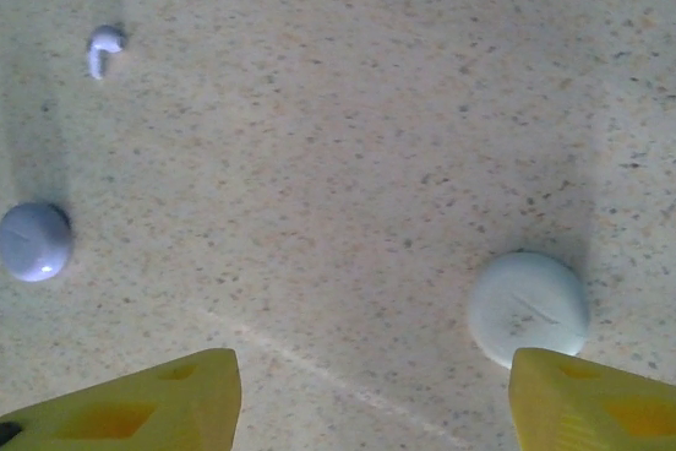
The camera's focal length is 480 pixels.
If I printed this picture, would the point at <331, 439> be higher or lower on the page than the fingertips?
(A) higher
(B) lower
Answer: B
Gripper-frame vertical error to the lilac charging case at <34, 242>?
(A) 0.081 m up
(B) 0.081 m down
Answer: B
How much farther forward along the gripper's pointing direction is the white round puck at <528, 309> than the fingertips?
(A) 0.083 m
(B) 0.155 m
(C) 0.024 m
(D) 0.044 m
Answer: A
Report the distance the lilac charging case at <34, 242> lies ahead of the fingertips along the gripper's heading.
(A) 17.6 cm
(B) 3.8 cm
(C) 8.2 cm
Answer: A
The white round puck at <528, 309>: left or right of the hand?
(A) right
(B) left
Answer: A
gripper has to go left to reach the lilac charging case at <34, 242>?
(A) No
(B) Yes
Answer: B
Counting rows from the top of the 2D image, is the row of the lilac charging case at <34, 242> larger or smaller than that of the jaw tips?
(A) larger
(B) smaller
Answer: B
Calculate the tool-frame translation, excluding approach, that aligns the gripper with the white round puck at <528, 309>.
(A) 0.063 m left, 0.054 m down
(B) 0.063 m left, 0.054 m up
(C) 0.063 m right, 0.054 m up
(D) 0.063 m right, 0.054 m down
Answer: D
